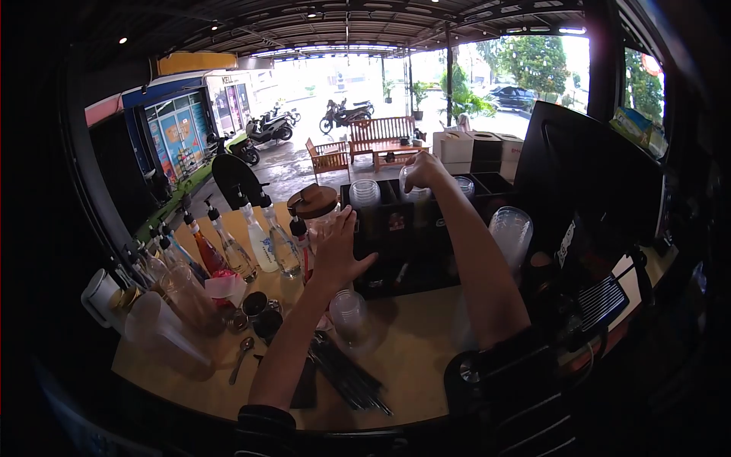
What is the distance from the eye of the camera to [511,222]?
276mm

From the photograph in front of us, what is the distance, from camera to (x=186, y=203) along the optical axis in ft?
12.733

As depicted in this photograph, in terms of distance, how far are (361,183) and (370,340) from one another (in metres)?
0.334

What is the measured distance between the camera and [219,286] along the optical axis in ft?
1.688

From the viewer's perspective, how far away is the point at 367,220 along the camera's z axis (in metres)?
0.480

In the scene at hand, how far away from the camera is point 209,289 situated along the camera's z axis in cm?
50.5

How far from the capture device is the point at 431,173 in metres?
0.331

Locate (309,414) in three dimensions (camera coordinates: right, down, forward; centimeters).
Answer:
(-12.0, 35.2, 34.9)

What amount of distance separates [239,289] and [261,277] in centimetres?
9.1

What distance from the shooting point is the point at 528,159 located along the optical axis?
16.20 inches

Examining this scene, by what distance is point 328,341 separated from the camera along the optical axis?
46.5cm

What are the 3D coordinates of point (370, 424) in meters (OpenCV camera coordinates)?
(0.001, 0.349, 0.328)

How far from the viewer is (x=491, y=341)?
7.81 inches

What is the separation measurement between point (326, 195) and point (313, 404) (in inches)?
18.20

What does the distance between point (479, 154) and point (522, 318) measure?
4.908 ft

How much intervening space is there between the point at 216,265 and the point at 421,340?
604mm

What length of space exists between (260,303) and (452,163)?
2.390 ft

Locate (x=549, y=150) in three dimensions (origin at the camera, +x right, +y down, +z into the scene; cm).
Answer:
(36.8, -17.6, 35.3)
